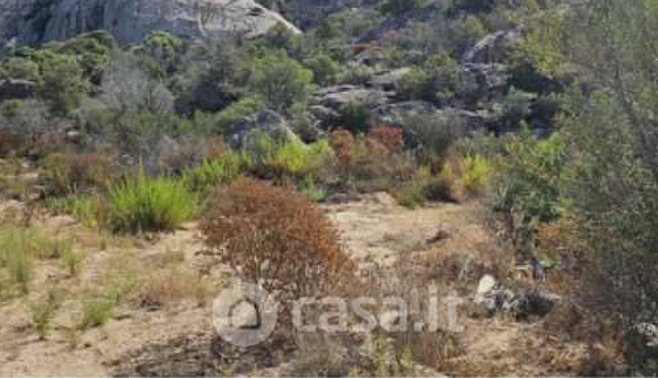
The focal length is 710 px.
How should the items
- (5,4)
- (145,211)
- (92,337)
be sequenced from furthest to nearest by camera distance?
(5,4) → (145,211) → (92,337)

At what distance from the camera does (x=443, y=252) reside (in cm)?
718

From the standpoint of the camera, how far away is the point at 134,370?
4.68m

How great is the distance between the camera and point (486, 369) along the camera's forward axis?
4.31 meters

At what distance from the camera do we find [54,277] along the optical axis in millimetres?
6939

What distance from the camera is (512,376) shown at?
4289mm

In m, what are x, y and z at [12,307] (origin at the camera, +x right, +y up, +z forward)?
(-2.67, -1.00, 6.02)

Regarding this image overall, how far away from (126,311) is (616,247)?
3.91 meters

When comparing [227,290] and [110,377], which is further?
[227,290]

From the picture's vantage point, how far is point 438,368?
4270 millimetres

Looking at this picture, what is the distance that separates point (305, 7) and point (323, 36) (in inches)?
719

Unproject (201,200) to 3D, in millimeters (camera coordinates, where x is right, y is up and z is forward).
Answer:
(-1963, -171, 10910)

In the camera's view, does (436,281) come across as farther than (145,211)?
No

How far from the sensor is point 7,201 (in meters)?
11.2

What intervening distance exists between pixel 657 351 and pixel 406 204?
792 centimetres

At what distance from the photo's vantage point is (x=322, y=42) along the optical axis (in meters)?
37.5

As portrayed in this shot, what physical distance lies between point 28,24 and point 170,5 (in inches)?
487

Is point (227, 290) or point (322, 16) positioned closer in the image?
point (227, 290)

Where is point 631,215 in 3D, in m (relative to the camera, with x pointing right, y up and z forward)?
(1.77, -0.16, 4.12)

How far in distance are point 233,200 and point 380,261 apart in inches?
106

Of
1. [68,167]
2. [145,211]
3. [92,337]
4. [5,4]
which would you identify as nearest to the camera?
[92,337]

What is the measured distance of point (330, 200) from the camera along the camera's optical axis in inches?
480

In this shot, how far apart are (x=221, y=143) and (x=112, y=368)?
402 inches
